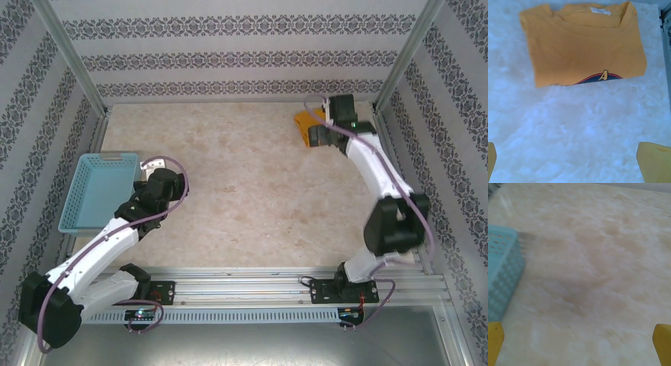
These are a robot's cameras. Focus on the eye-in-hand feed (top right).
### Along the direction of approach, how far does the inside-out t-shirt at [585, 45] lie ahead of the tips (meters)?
0.211 m

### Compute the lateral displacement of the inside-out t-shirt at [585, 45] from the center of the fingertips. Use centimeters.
right: 3.5 cm

